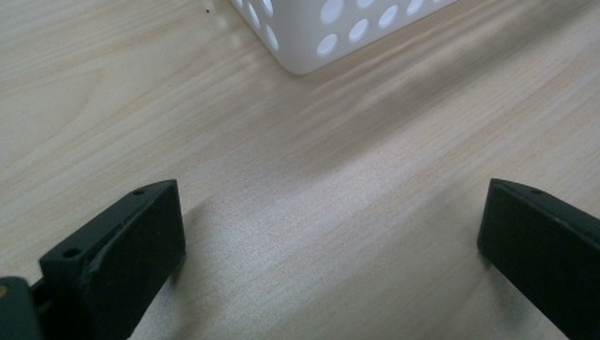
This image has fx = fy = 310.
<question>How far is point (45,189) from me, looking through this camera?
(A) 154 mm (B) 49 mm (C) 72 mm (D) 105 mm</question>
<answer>D</answer>
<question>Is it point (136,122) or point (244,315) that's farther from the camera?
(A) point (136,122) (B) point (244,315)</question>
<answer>A</answer>
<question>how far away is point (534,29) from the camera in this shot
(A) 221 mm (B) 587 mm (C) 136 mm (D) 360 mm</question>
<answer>C</answer>
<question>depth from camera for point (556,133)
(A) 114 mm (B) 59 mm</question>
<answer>A</answer>
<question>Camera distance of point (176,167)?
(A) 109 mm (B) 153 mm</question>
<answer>A</answer>
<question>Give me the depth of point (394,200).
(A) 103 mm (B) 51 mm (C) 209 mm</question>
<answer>A</answer>
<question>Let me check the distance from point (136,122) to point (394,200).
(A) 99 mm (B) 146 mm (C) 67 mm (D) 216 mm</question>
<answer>A</answer>
